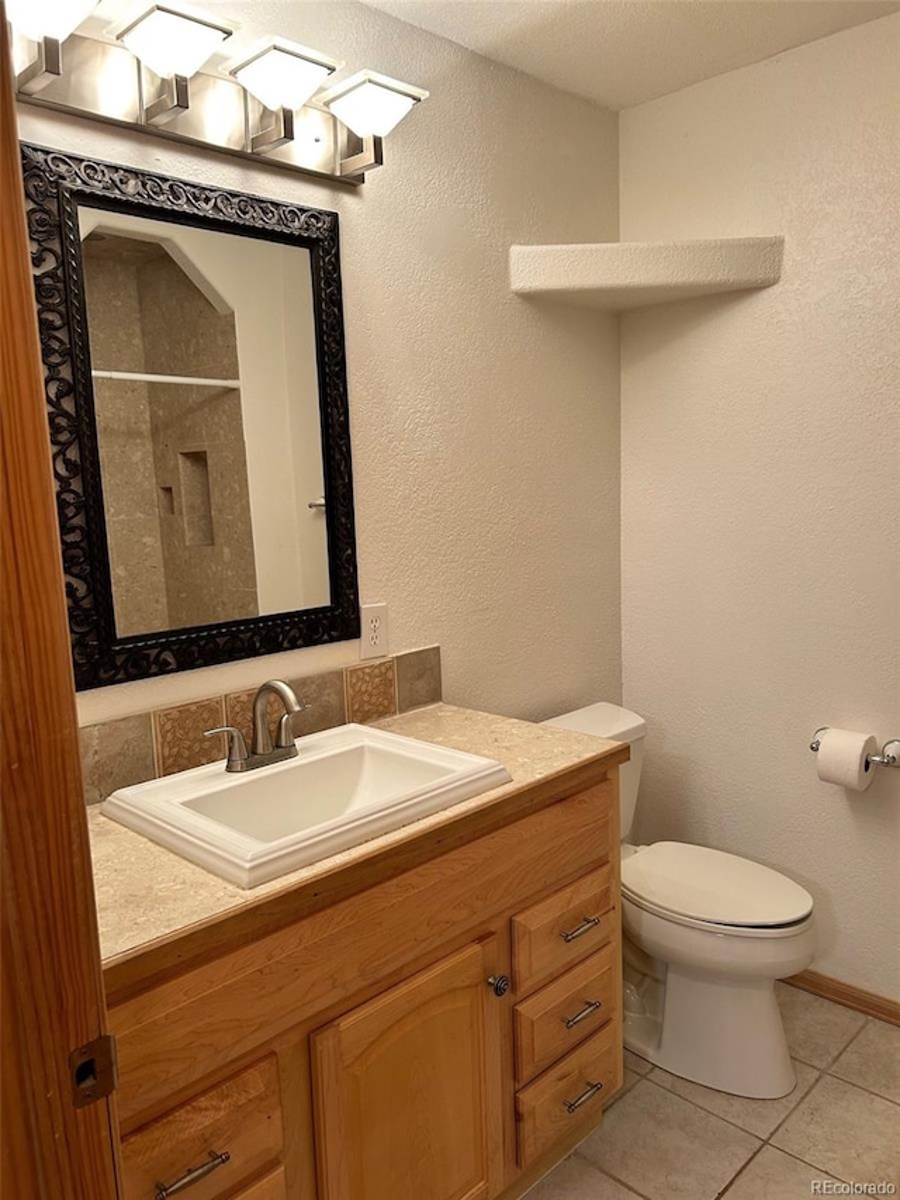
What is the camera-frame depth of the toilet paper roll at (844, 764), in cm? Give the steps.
Edges: (812, 750), (877, 750)
True size parallel to the image plane: about 15.8 cm
Size in pixels = 877 - 812 = 65 px
Focal length: about 890 px
Depth = focal length * true size / size in pixels = 890 * 15.8 / 65 = 216.3 cm
